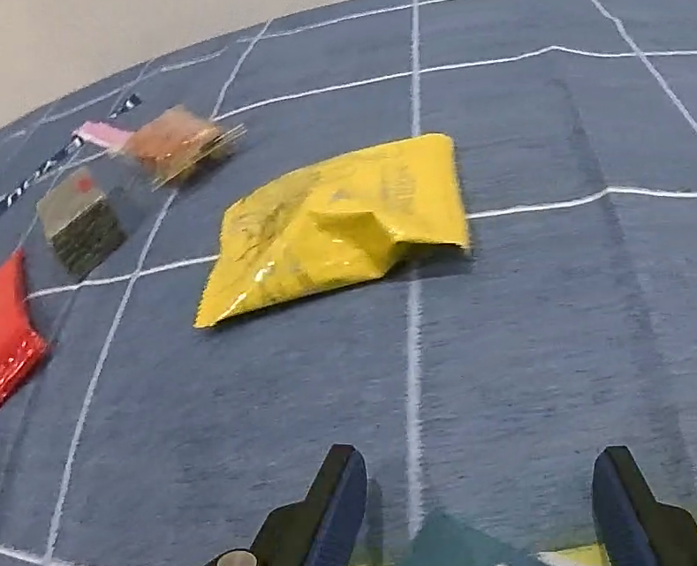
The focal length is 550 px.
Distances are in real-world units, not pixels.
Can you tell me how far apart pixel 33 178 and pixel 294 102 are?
8.85 inches

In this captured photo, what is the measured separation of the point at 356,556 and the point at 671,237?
13.8cm

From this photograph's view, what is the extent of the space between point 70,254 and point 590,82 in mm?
261

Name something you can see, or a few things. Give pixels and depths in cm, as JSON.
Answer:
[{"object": "grey block", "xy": [80, 221], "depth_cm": 23.4}, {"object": "yellow bag", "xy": [338, 225], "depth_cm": 17.7}]

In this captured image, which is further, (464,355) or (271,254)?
(271,254)

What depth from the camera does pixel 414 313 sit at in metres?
0.166

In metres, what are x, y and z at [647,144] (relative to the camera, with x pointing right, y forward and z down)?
(0.118, 0.191, -0.059)

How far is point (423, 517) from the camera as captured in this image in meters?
0.122

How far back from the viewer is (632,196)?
0.173 metres

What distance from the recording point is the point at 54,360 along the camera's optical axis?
20.8cm

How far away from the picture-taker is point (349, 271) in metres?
0.178

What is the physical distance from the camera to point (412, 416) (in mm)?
142

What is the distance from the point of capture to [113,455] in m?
0.165

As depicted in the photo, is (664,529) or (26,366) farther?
(26,366)

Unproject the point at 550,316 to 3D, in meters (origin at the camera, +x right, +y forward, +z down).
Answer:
(0.058, 0.150, 0.010)

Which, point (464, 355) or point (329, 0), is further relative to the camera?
point (329, 0)

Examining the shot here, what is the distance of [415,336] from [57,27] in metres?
0.506

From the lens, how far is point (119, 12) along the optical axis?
17.06 inches
